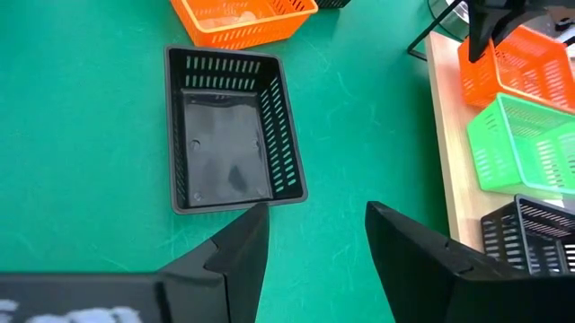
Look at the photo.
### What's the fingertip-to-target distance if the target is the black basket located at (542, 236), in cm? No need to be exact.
39 cm.

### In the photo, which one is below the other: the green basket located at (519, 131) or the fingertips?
The fingertips appear below the green basket located at (519, 131) in the photo.

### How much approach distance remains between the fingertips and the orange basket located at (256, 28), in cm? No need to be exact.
The orange basket located at (256, 28) is 25 cm ahead.

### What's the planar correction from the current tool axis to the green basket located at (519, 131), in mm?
In gripper coordinates, pointing the fingers straight at the green basket located at (519, 131) calls for a shift of 295 mm to the right and 38 mm down.

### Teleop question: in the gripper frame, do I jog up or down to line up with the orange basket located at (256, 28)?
To aim directly at the orange basket located at (256, 28), the end effector must shift, in its own frame, up.

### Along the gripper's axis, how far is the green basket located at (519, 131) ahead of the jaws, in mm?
276 mm forward.

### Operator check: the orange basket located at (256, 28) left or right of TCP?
Left, no doubt.

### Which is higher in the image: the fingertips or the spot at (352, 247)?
In the image, the fingertips appear higher than the spot at (352, 247).

